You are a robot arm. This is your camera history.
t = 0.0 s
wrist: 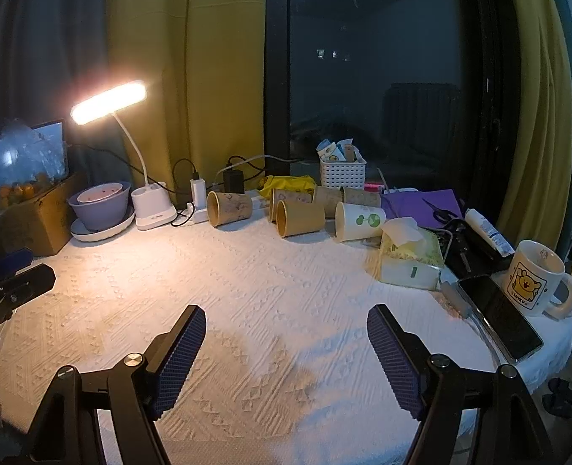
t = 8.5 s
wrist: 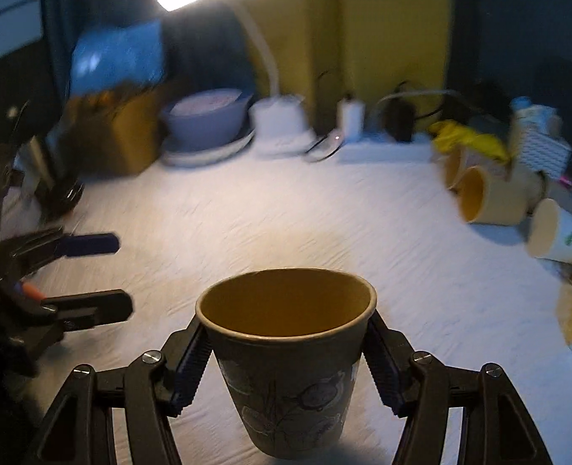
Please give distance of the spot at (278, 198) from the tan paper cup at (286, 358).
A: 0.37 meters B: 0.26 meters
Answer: B
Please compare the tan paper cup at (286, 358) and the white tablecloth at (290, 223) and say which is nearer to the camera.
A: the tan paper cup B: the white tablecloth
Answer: A
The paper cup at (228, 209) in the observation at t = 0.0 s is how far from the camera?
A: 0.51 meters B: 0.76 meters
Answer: A
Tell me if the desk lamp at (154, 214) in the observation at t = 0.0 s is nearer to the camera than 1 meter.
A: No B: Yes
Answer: B
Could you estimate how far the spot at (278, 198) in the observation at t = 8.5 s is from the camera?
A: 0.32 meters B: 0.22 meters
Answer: A
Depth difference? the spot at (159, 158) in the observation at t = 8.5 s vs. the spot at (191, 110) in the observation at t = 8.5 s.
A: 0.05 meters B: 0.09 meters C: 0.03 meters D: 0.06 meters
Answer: B
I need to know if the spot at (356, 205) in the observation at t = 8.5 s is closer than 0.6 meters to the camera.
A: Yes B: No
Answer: A
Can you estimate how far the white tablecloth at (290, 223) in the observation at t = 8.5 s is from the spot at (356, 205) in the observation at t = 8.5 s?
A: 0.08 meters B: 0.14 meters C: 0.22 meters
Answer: A
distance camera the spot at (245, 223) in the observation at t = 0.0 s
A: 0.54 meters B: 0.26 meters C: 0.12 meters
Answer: A
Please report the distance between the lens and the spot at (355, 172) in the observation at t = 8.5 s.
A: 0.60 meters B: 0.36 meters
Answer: B
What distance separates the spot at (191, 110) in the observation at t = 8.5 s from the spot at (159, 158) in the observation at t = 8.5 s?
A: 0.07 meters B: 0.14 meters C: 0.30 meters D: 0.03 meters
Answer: B
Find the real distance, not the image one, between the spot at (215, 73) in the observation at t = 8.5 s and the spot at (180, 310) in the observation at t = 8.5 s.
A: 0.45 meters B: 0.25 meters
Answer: A
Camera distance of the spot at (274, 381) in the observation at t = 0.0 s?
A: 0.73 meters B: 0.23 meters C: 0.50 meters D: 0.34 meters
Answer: B
